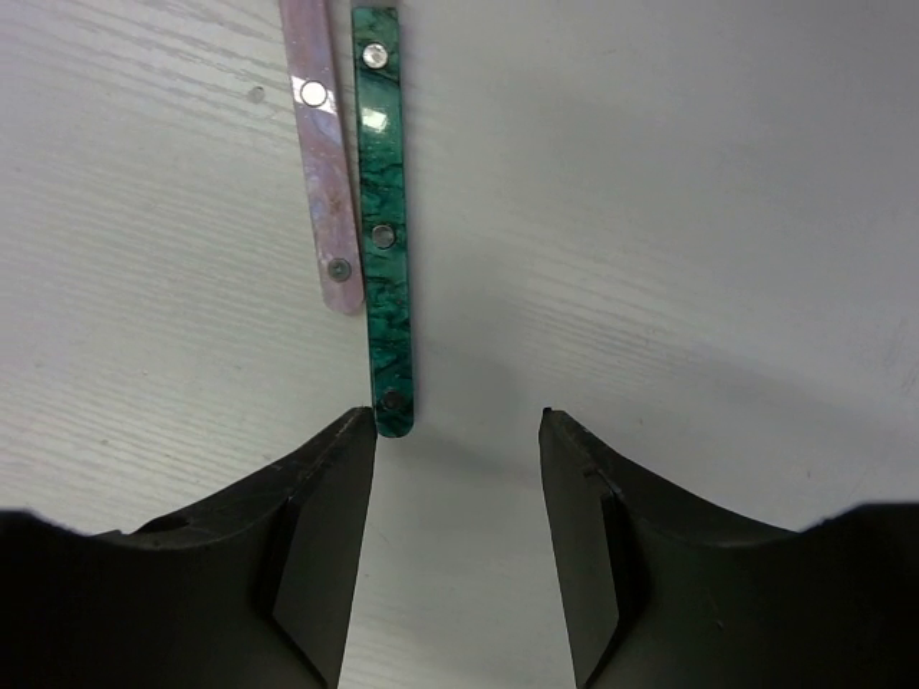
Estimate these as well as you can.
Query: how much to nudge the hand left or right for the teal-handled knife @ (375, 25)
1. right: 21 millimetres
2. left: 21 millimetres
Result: 2
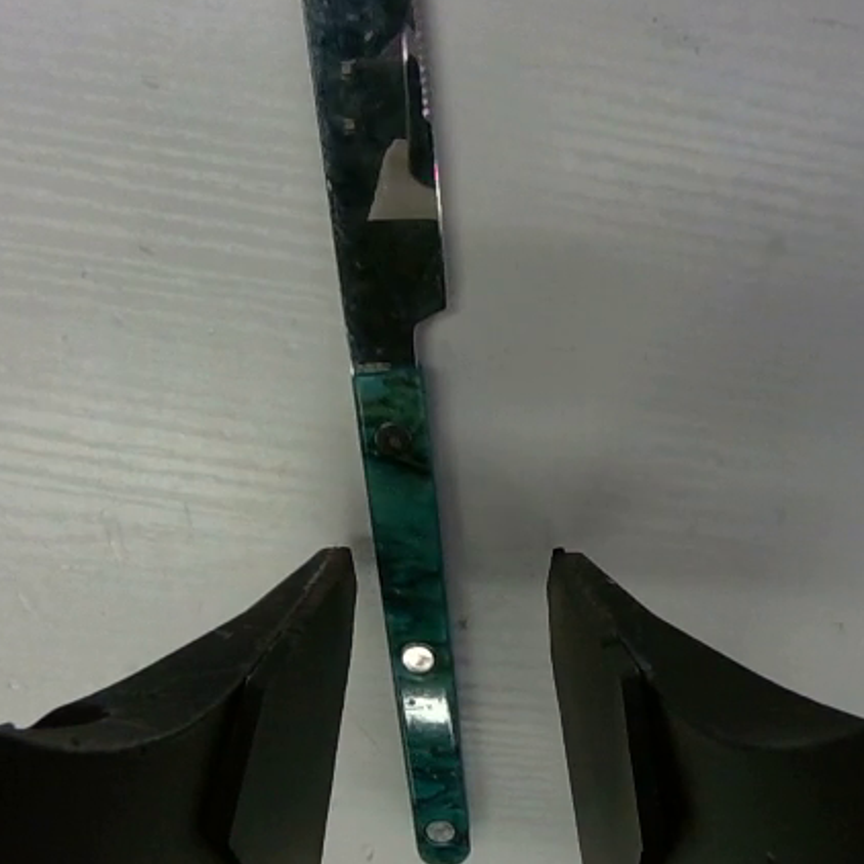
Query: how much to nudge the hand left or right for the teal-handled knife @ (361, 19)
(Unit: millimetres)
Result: left: 13 millimetres
